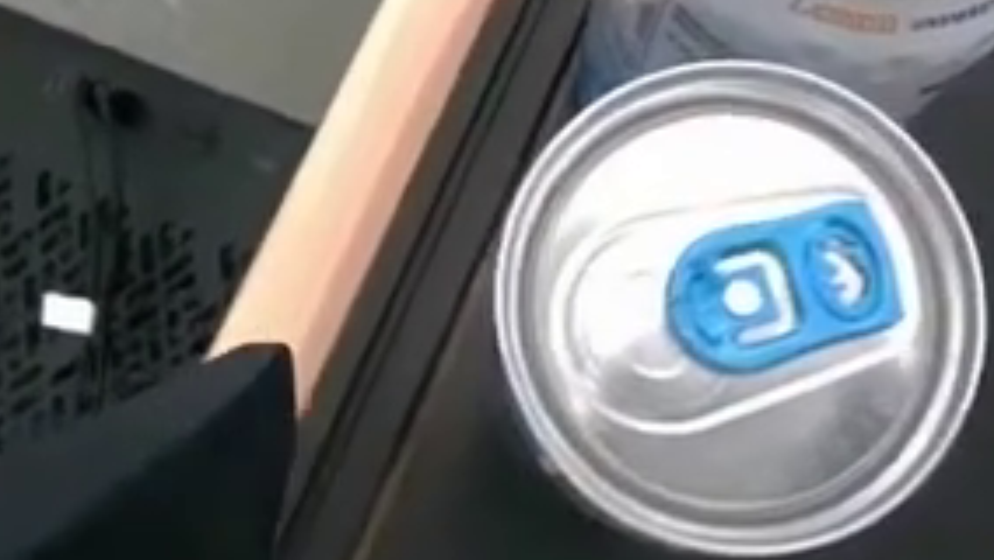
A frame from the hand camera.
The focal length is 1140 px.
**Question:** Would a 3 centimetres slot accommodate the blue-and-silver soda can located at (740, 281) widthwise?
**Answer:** No.

